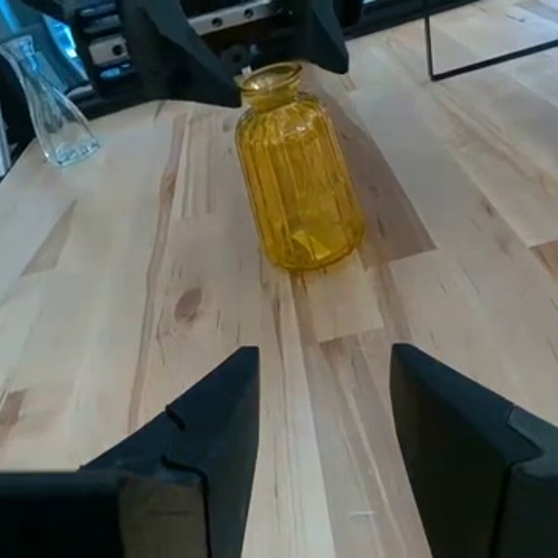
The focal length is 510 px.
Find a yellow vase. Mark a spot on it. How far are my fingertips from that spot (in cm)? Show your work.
Where the fingertips would meet: pixel (327, 366), depth ≈ 10.9 cm
Yellow vase: pixel (298, 183), depth ≈ 27.4 cm
Forward = object depth − fingertip depth = 27.4 − 10.9 = 16.5 cm
Right of the fingertips ≈ 0.0 cm
Down from the fingertips ≈ -7.1 cm
Straight-line distance = √(forward² + right² + down²) = √(16.5² + 0.0² + (-7.1)²) = 18.0 cm
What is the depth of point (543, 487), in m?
0.055
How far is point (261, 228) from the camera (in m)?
0.298
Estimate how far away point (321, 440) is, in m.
0.218
